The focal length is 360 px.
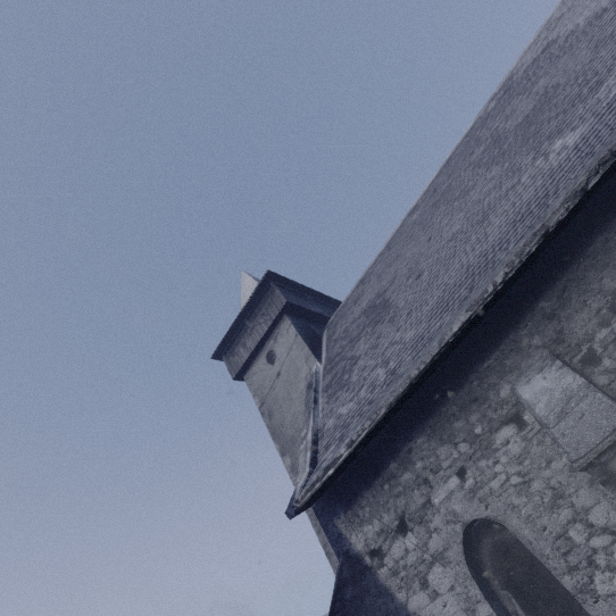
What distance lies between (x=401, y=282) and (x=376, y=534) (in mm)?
5473

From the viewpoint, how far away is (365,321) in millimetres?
9881

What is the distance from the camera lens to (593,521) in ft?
13.9

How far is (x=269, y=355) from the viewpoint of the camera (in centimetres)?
1298

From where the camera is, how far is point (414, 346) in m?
6.60

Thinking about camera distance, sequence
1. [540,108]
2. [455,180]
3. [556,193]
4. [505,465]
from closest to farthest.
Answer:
[505,465]
[556,193]
[540,108]
[455,180]

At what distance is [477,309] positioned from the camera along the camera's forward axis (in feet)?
16.8

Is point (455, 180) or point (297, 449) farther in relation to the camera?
point (297, 449)

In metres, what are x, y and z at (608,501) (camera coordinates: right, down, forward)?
(3.35, 2.16, 4.18)

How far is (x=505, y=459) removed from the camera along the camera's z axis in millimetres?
4964

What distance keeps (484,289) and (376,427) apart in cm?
270

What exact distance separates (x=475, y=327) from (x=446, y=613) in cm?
396

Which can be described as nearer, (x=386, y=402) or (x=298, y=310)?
(x=386, y=402)

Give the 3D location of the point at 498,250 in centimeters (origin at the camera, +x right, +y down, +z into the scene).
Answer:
(303, -91, 594)

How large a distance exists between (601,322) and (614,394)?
88 cm

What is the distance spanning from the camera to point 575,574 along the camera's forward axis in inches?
166

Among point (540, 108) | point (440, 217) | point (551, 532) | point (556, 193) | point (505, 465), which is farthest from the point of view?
point (440, 217)

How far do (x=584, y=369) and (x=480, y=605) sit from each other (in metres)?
3.29

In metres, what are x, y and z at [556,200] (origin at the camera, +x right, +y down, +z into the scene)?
(3.44, -1.49, 5.21)

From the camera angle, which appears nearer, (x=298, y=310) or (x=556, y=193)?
(x=556, y=193)

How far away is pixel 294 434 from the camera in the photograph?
1111 centimetres

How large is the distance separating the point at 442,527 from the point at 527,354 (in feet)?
9.04

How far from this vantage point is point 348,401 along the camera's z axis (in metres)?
7.79
